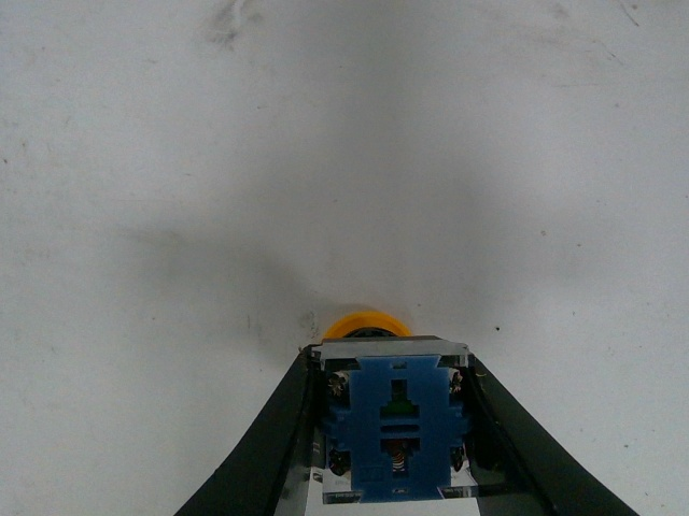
Quick one: depth of the spot at column 118, row 132, in meters? A rough figure will do. Use a full sentence.
Answer:
The distance from the camera to the spot at column 118, row 132 is 0.17 meters.
Find the yellow button and give the pixel.
Answer:
column 368, row 320
